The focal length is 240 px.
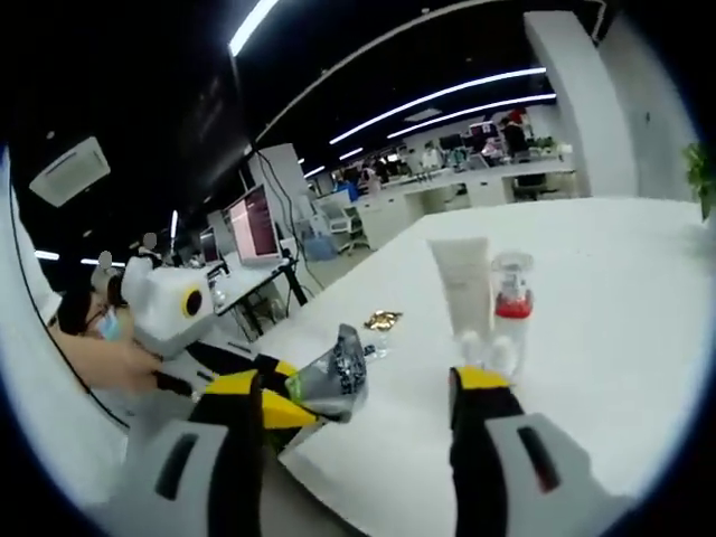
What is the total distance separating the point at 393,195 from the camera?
2.756 m

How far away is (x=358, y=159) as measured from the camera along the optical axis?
17.108 ft

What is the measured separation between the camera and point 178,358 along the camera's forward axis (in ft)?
0.465

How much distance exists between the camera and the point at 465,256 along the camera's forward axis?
0.201 meters

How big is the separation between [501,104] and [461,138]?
1.402 meters

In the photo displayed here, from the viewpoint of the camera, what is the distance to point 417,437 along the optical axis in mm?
207

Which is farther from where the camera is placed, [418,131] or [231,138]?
[418,131]

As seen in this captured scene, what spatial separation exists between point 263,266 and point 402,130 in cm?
537.0

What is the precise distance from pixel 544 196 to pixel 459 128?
9.384ft

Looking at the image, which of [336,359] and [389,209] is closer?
[336,359]

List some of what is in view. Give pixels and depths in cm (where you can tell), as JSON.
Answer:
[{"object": "tall white tube", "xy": [462, 283], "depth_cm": 21.3}, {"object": "clear red-collared bottle", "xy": [511, 304]}]

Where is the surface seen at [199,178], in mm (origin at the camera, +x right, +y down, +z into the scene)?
(-552, -317, 654)

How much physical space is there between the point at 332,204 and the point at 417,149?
2956mm

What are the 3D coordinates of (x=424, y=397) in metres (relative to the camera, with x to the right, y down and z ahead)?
(0.088, 0.165, 0.258)

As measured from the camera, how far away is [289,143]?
4425 mm

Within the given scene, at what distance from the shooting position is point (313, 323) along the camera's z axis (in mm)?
552

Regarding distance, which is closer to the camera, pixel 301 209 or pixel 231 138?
pixel 231 138

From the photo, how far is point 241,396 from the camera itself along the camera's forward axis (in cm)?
7.5
